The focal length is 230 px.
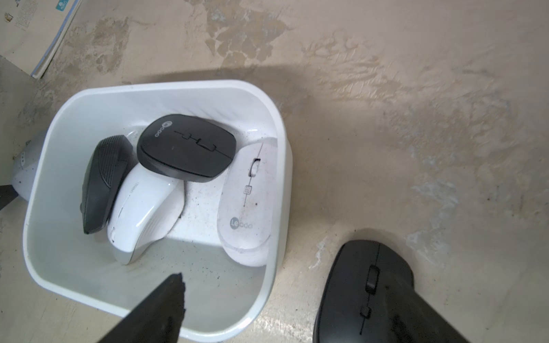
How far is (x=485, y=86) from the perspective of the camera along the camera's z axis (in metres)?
0.174

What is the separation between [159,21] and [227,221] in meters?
0.279

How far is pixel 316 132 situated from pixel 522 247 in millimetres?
167

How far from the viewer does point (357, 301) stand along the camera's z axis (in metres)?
0.163

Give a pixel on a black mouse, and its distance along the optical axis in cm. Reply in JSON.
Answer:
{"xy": [356, 307], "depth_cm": 16.2}

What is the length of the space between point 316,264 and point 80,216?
9.98 inches

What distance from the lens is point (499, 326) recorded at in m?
0.156

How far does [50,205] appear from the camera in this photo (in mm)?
239

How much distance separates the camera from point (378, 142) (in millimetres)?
195

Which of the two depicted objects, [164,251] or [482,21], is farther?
[164,251]

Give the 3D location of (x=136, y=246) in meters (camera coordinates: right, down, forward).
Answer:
(-0.135, 0.068, 0.238)

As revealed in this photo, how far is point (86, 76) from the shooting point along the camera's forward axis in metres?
0.345

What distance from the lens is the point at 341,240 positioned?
7.72 inches

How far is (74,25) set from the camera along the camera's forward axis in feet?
1.217

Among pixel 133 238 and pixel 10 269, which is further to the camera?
pixel 10 269

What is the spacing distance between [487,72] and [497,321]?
0.171 meters

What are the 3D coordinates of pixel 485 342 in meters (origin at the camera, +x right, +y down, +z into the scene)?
(0.144, 0.109, 0.158)
